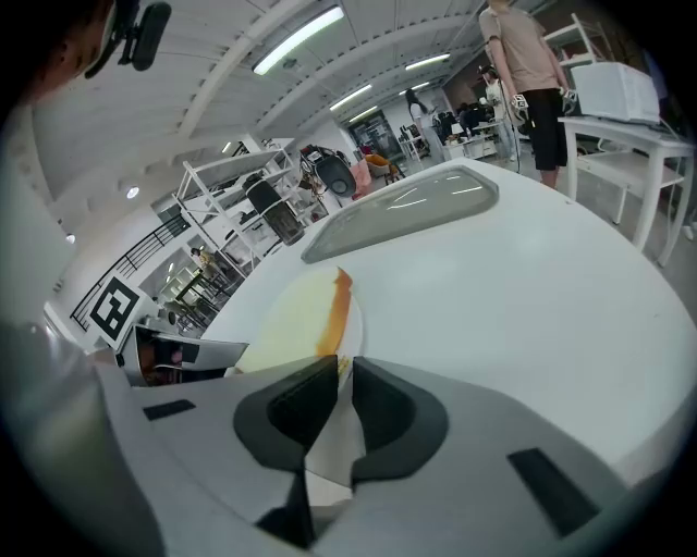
- I'm trying to figure out how much farther back pixel (271, 273) is than pixel (398, 264). Any idea? Report lengths in inches. Reply in plain English.
- Roughly 10.0 inches farther from the camera.
- Give the depth of pixel (384, 251) relative to the camera. Report lengths in inches. Reply in plain English.
- Estimated at 8.4 inches.
- How far would I have to move to get from pixel (398, 264) to pixel (469, 332) in a straight line? Report lengths in inches. Reply in plain English.
- That's roughly 4.1 inches.
- How far from the camera would you say pixel (454, 136) is? Report lengths in inches. Reply in plain English.
- 84.0 inches or so.
- Pixel (469, 332) vs pixel (208, 295): is the first one farther from the camera?
- no
- At what distance from the camera does pixel (349, 221) appear? Report lengths in inches. Reply in plain English.
- 15.2 inches.
- Next, the distance between pixel (208, 295) and pixel (454, 136). Report lengths in inches. Reply in plain English.
- Roughly 266.2 inches.
